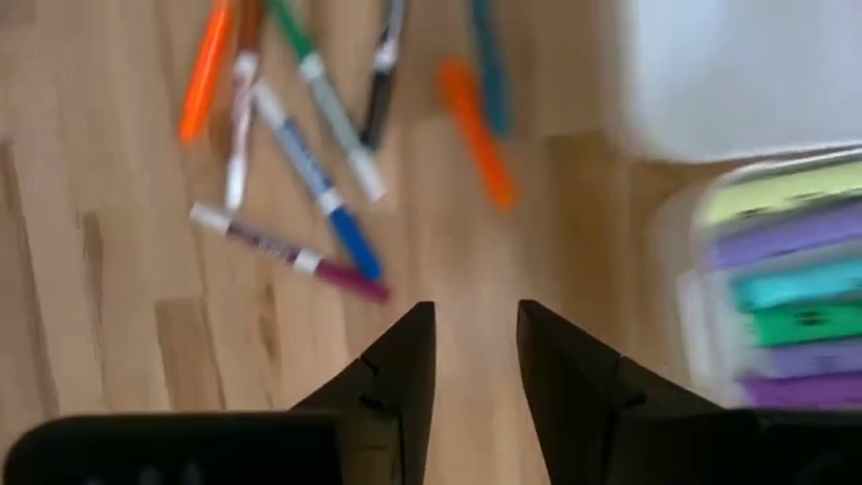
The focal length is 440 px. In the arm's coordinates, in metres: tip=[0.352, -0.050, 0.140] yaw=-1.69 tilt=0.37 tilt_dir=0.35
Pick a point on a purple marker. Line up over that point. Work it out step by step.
Purple marker: at (824, 228)
Spot straight below the gripper: (500, 266)
Gap right in the picture ≈ 0.157 m
Gap up in the picture ≈ 0.023 m
Picture right, in the arm's axes = (cos(yaw), sin(yaw)) = (cos(-1.69), sin(-1.69)) = (-0.119, -0.993)
Picture up, in the arm's axes = (-sin(yaw), cos(yaw)) = (0.993, -0.119)
Move = gap right · picture right + gap up · picture up = 0.157 · (-0.119, -0.993) + 0.023 · (0.993, -0.119) = (0.004, -0.159) m
Goal = tip + move = (0.352, -0.050) + (0.004, -0.159) = (0.356, -0.209) m
Distance to move = √(0.004² + (-0.159)²) = 0.159 m
Already lined up (within 0.02 m)? 0.159 ≥ 0.02, so no
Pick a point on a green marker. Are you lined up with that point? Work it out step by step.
Green marker: at (313, 68)
Spot straight below the gripper: (500, 266)
Gap right in the picture ≈ -0.109 m
Gap up in the picture ≈ 0.117 m
Picture right, in the arm's axes = (cos(yaw), sin(yaw)) = (cos(-1.69), sin(-1.69)) = (-0.119, -0.993)
Picture up, in the arm's axes = (-sin(yaw), cos(yaw)) = (0.993, -0.119)
Move = gap right · picture right + gap up · picture up = -0.109 · (-0.119, -0.993) + 0.117 · (0.993, -0.119) = (0.129, 0.094) m
Goal = tip + move = (0.352, -0.050) + (0.129, 0.094) = (0.481, 0.044) m
Distance to move = √(0.129² + 0.094²) = 0.160 m
Lined up (within 0.02 m)? 0.160 ≥ 0.02, so no
